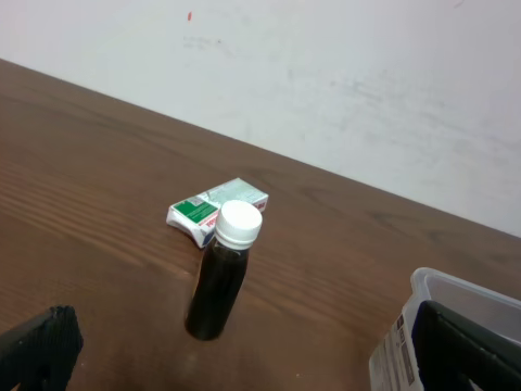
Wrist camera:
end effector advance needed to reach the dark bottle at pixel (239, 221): 0.130 m
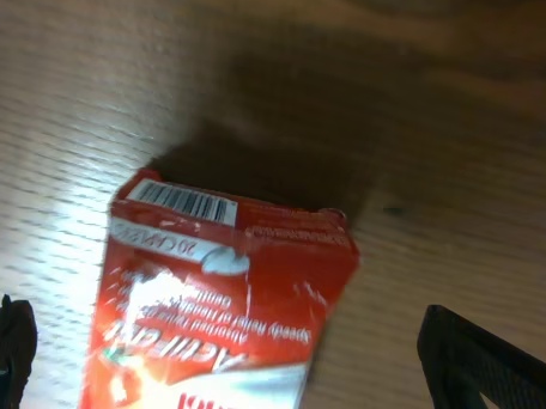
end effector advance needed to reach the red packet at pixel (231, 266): 0.014 m
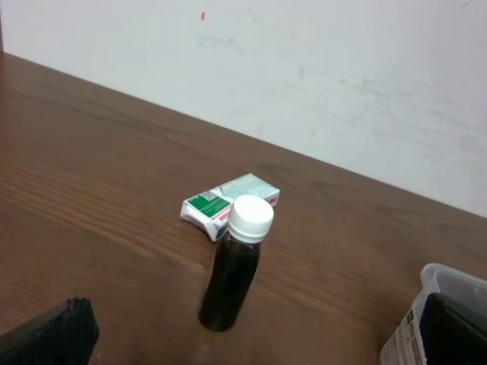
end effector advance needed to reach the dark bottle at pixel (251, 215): 0.129 m
